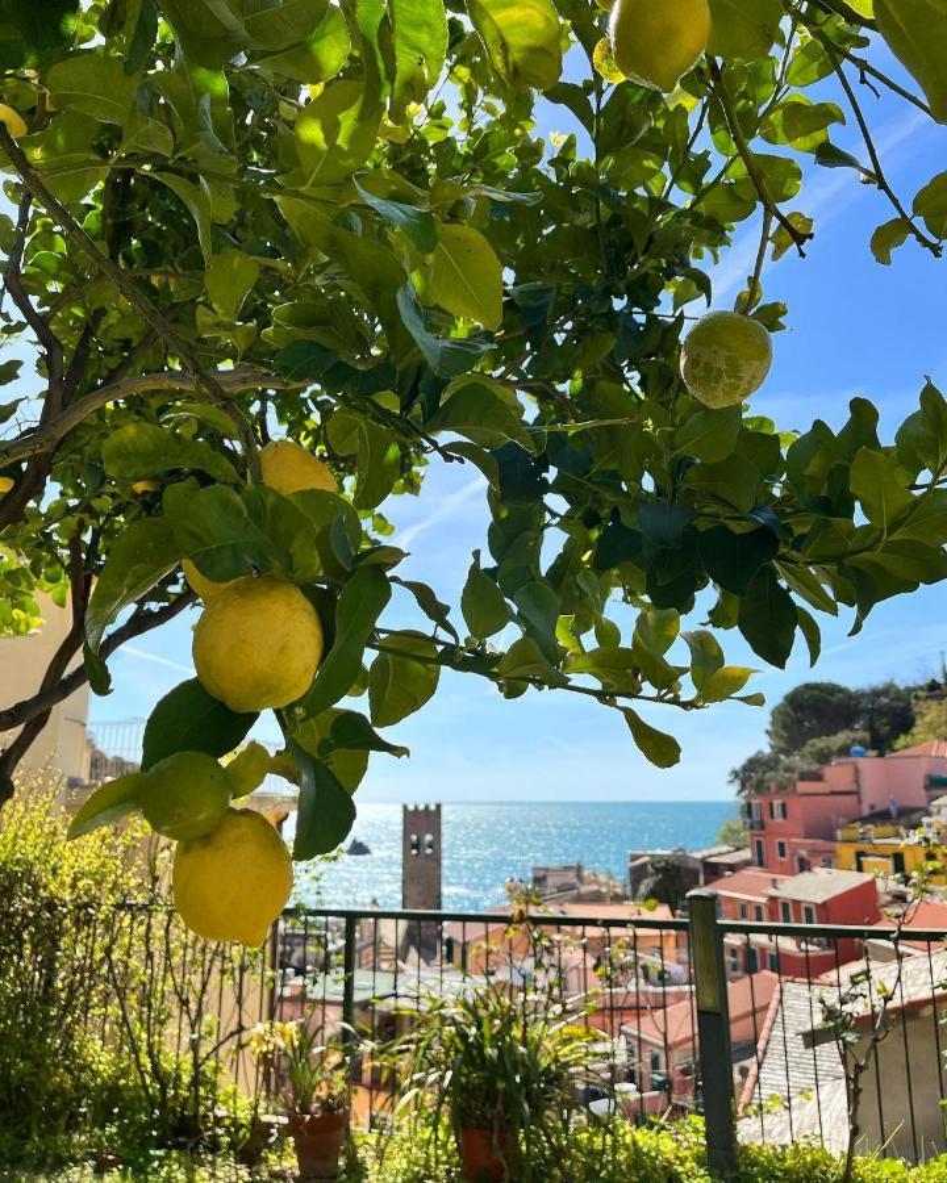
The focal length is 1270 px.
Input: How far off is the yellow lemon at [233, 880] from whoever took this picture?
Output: approx. 84.5 cm
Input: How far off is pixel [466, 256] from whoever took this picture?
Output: approx. 85.6 cm
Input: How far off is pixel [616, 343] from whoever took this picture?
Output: approx. 94.0 cm
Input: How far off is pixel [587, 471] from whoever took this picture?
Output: approx. 90.6 cm
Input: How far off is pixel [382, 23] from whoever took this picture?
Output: approx. 84.4 cm
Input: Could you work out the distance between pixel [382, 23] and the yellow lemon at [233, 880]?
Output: approx. 57.7 cm
